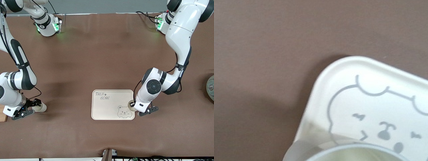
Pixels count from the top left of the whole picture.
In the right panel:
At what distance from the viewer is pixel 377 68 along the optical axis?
0.202 m

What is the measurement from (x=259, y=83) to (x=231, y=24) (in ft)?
0.158

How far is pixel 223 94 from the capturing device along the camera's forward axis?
0.190 m

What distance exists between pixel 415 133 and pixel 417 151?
16 mm

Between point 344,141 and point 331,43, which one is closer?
point 344,141

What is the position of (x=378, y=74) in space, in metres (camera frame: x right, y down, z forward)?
(0.043, -0.004, 0.204)

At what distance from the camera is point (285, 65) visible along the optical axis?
197 mm

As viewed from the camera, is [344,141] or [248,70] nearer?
[344,141]

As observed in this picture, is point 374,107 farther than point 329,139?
Yes

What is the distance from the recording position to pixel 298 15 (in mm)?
197

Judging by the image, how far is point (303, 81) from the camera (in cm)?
20.0

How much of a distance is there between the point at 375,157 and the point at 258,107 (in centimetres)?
9.3

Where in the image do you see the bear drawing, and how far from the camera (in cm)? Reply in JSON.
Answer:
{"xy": [386, 125], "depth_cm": 20.8}

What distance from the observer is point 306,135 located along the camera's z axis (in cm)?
19.5

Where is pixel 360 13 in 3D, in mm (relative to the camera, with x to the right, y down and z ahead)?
(30, -51, 205)

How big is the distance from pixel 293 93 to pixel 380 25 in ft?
0.280

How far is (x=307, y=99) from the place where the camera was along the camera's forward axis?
201mm

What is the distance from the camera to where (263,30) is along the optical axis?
0.634 feet
